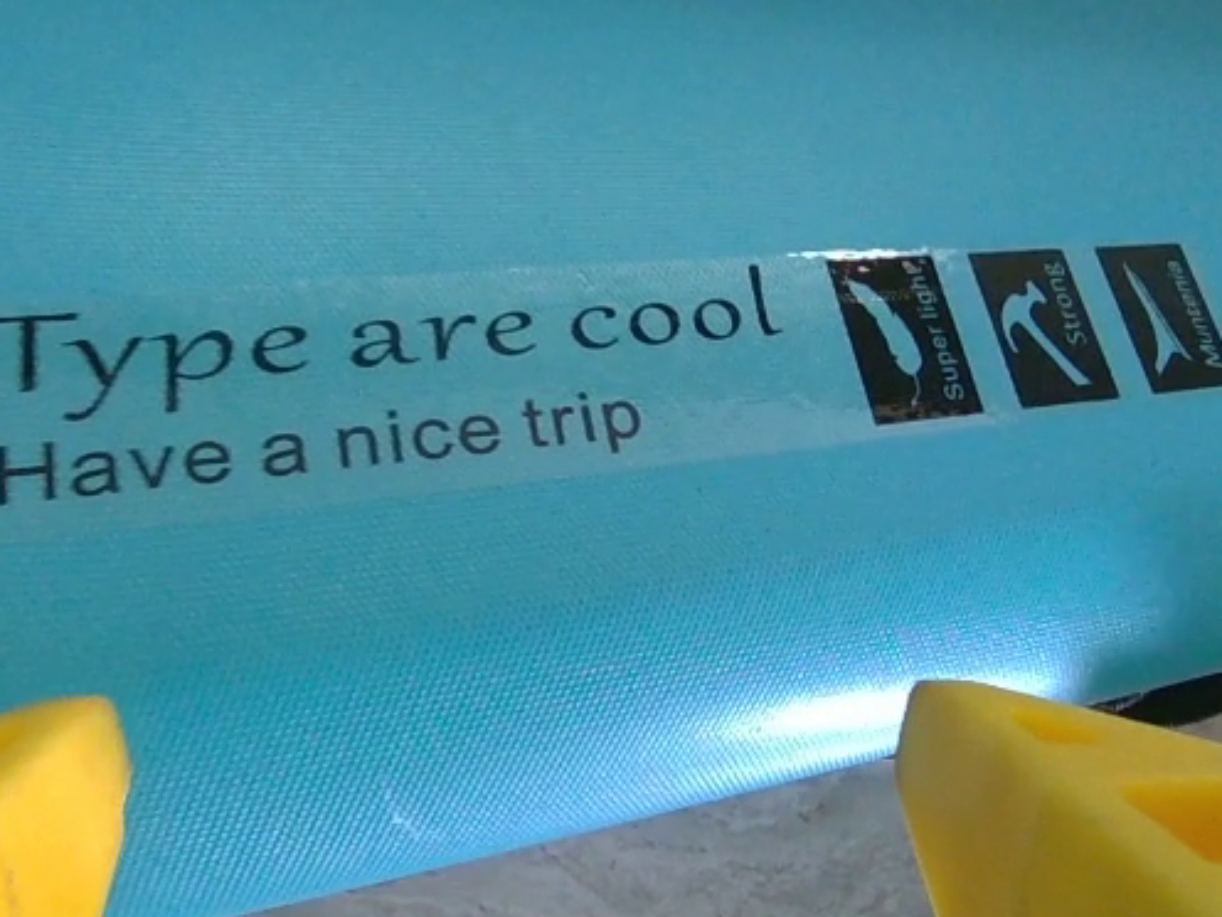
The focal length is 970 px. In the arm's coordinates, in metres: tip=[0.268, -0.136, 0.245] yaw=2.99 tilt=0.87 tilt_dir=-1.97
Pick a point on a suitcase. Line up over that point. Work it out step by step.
Suitcase: pixel (432, 8)
Spot straight below the gripper: (425, 752)
Error right in the image ~ -0.004 m
Error up in the image ~ 0.115 m
Image right, in the arm's axes = (cos(yaw), sin(yaw)) = (cos(2.99), sin(2.99)) = (-0.989, 0.151)
Image up, in the arm's axes = (-sin(yaw), cos(yaw)) = (-0.151, -0.989)
Move = error right * image right + error up * image up = -0.004 * (-0.989, 0.151) + 0.115 * (-0.151, -0.989) = (-0.013, -0.114) m
Goal = tip + move = (0.268, -0.136) + (-0.013, -0.114) = (0.255, -0.250) m
Length of the move = sqrt((-0.013)**2 + (-0.114)**2) = 0.115 m
Lined up before the move (within 0.02 m)? 0.115 >= 0.02, so no
